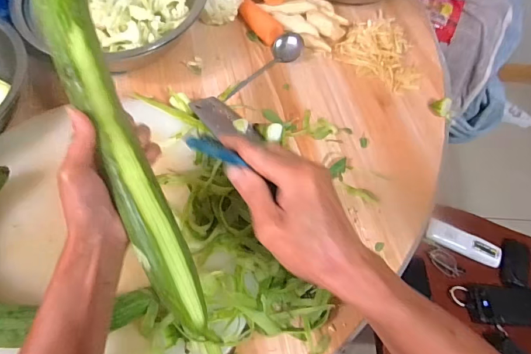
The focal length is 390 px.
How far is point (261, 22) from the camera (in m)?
0.640
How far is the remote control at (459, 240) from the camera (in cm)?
81.0
